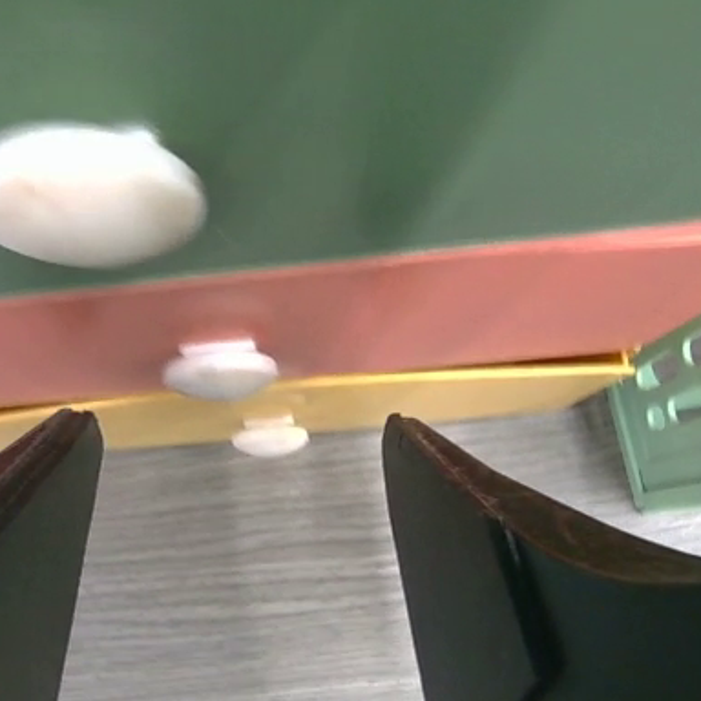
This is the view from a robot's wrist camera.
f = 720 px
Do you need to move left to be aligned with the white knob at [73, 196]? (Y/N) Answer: Y
